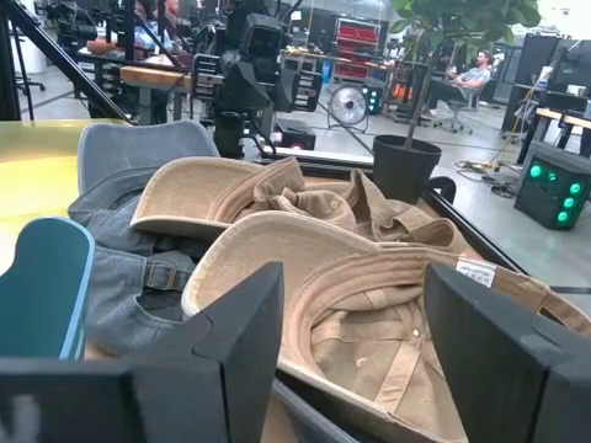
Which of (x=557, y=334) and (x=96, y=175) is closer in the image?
(x=557, y=334)

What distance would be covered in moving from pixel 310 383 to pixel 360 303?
147 millimetres

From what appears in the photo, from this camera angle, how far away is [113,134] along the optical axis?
51.2 cm

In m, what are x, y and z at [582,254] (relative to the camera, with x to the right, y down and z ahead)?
(2.103, 0.238, 2.810)

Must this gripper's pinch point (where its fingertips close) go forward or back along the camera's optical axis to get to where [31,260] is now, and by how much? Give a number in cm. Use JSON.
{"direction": "forward", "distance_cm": 12.9}

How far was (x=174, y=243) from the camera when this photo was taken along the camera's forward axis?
384mm

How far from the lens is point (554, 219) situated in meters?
3.143

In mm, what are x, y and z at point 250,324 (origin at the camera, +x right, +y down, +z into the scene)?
(-8, 19, 74)

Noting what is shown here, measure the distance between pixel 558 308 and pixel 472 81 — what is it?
4.656 metres

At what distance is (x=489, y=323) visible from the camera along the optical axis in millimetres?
71

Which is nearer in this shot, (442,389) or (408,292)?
(442,389)

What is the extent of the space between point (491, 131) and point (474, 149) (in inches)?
10.79

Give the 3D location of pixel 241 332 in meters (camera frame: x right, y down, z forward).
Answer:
(-0.009, 0.019, 0.069)

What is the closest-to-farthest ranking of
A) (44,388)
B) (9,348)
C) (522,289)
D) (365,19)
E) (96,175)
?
(44,388) < (9,348) < (522,289) < (96,175) < (365,19)

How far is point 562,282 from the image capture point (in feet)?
7.831

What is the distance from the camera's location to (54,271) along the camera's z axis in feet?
0.765

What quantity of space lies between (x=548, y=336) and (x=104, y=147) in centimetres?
52.4

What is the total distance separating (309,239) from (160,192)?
0.615 ft

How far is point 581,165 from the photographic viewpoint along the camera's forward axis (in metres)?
3.041

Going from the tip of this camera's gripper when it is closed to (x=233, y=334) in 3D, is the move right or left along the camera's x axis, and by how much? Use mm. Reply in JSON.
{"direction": "left", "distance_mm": 26}

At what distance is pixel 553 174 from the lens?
316.7 cm

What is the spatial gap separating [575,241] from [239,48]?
3.378 metres

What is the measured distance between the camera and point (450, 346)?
88 mm

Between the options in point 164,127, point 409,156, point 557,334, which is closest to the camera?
point 557,334

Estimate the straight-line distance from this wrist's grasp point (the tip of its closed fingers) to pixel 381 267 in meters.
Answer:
0.257

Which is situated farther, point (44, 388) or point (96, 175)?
point (96, 175)

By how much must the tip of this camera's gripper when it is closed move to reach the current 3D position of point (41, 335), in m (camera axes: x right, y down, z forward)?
(-0.169, 0.051, 0.139)
